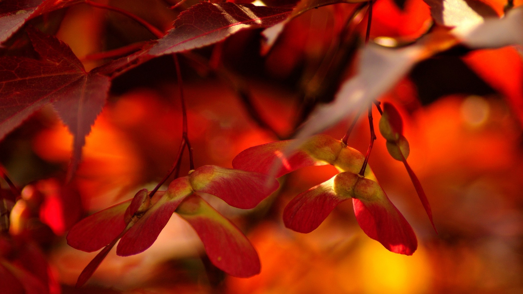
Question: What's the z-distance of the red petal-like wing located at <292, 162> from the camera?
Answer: 0.088 meters or so.

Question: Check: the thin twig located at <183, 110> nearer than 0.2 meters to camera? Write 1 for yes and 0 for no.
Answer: 1

